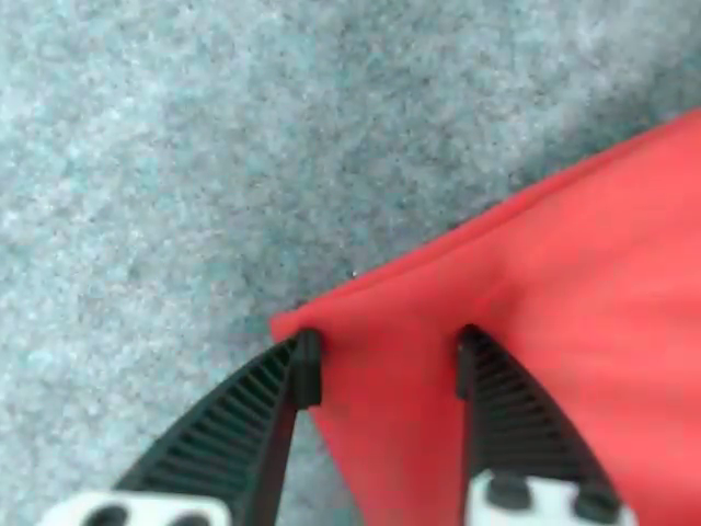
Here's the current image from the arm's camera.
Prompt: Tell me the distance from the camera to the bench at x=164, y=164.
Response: 12.5 centimeters

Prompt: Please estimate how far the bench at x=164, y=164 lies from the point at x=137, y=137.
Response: 0.9 centimeters

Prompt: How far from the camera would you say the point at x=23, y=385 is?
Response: 13.1 centimeters

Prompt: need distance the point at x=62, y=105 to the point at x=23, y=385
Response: 7.3 centimeters

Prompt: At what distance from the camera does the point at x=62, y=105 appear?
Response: 12.4 centimeters

